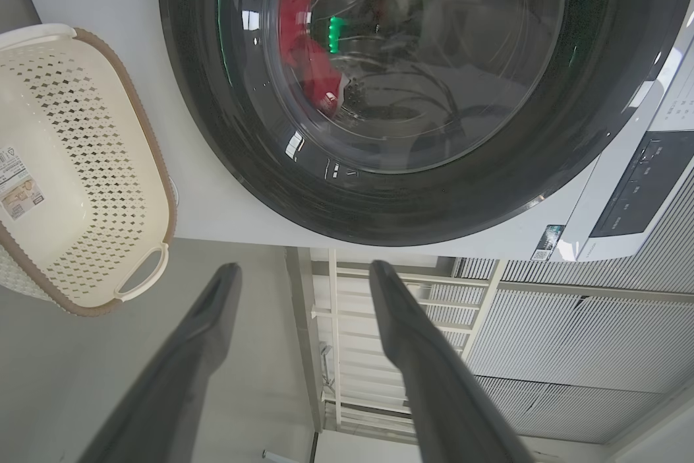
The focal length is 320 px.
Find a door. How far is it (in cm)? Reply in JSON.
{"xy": [211, 120], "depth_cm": 39.6}
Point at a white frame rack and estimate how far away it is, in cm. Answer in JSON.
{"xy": [335, 330], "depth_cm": 215.7}
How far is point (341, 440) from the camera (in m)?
2.997
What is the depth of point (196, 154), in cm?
48.7
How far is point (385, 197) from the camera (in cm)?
43.1
